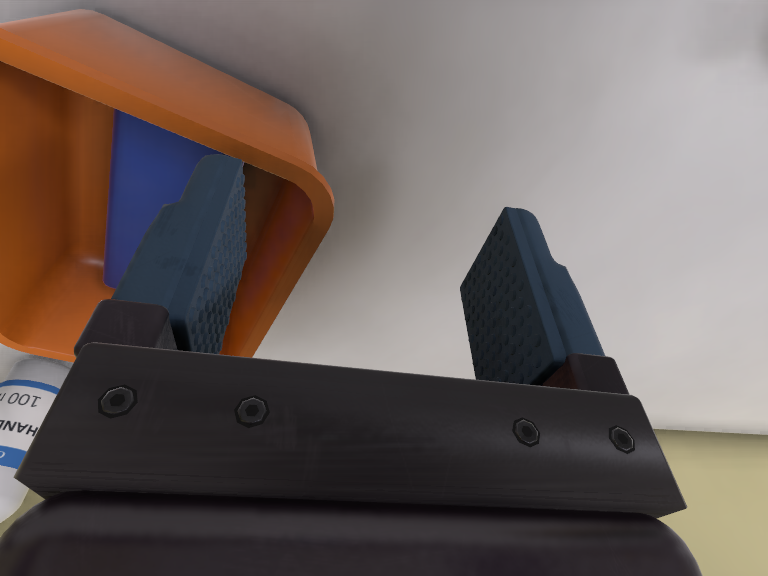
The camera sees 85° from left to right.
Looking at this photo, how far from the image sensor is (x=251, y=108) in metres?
0.15

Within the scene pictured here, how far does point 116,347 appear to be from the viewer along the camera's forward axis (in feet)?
0.20

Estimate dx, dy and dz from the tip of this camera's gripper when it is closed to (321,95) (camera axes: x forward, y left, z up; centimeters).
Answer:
(4.4, 2.1, 6.3)

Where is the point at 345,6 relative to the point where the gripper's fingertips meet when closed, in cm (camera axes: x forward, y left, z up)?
(2.0, 0.9, 8.4)

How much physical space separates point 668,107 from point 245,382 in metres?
0.21

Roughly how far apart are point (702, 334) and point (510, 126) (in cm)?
25.1

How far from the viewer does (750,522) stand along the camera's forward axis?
418mm

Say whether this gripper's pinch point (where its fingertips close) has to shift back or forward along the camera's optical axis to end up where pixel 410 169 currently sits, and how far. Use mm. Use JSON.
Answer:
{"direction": "forward", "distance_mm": 73}

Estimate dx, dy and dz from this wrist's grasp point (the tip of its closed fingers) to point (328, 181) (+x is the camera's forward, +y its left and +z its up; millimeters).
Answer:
(77, 22, 35)

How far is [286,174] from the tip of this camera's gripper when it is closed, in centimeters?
3.2

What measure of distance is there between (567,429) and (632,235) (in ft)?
0.68

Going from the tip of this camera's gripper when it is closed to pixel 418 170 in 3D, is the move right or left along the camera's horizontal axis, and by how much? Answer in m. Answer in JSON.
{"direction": "right", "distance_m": 0.022}

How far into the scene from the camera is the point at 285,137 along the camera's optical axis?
149mm

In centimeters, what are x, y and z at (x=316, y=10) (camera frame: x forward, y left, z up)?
(15.1, 2.4, 10.0)

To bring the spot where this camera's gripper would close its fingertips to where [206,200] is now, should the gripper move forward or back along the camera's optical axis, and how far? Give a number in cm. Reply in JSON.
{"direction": "back", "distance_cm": 3.5}

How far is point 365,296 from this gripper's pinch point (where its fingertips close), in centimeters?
14.9

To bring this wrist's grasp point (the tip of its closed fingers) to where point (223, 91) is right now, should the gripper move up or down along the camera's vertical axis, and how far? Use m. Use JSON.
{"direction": "up", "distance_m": 0.053}

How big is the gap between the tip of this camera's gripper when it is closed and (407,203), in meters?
0.09

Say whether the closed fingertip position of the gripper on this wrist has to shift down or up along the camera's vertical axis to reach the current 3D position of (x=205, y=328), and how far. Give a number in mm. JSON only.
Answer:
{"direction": "down", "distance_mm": 26}

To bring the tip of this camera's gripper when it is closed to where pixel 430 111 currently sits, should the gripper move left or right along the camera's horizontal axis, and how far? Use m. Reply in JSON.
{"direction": "right", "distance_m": 0.025}
